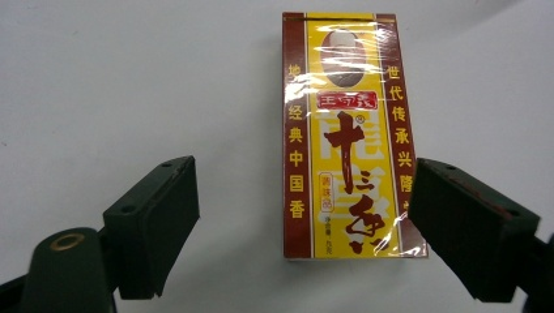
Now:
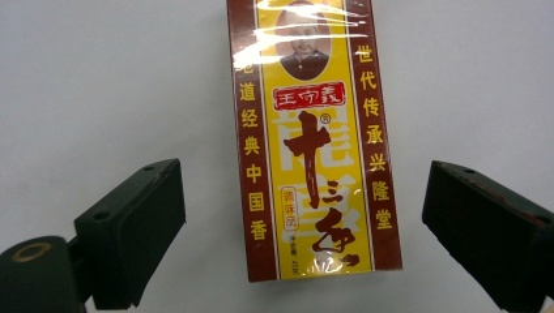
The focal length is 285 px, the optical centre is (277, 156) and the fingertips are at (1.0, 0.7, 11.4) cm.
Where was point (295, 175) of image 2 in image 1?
[333, 163]
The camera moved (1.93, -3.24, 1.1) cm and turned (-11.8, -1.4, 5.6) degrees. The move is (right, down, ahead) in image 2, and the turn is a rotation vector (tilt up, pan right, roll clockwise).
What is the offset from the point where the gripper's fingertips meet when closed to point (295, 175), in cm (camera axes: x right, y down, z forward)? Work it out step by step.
Same point in image 1: (333, 163)
Lens distortion: small
Without the rotation = (333, 163) rotated by (11.8, 1.4, -5.6) degrees = (339, 98)
Shift in y = 98 - 175 = -77 px
Pixels from centre = 98 - 156 = -58 px
Depth = (focal length * move down - pixels from centre * move ahead) / shift = (285 * (-3.24) - (-58) * 1.1) / (-77) = (-923.4 - (-63.8)) / (-77) = -859.6 / (-77) = 11.2 cm
Right of the camera = (x - centre x) * depth / focal length = (295 - 277) * 11.2 / 285 = 0.7 cm
Down from the camera = (y - centre y) * depth / focal length = (175 - 156) * 11.2 / 285 = 0.7 cm
Offset = (right, down, depth) - fingertips = (0.7, 0.7, 11.2) - (1.0, 0.7, 11.4) = (-0.3, 0.0, -0.2) cm
Is that point where the fingertips would close? yes
